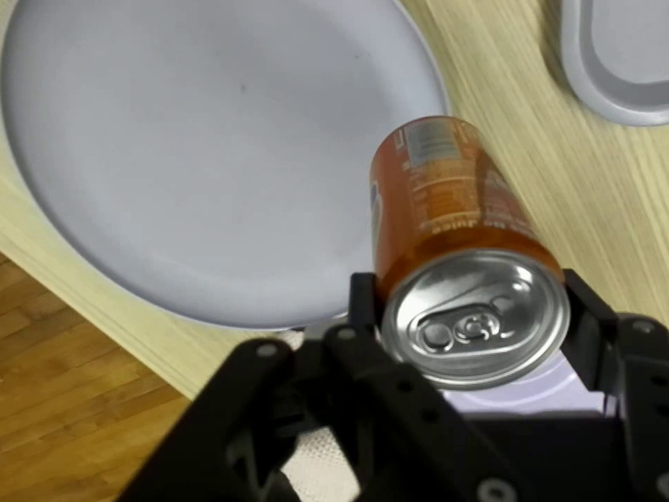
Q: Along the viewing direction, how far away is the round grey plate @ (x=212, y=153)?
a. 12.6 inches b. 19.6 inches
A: a
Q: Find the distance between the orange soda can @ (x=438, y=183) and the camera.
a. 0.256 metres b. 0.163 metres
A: b
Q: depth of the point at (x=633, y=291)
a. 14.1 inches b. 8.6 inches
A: a
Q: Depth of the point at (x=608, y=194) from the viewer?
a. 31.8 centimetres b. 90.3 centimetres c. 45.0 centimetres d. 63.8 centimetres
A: a
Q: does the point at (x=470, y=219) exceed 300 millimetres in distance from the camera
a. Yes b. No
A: b
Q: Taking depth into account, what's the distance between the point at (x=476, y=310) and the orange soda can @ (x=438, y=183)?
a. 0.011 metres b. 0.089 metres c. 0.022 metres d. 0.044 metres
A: d
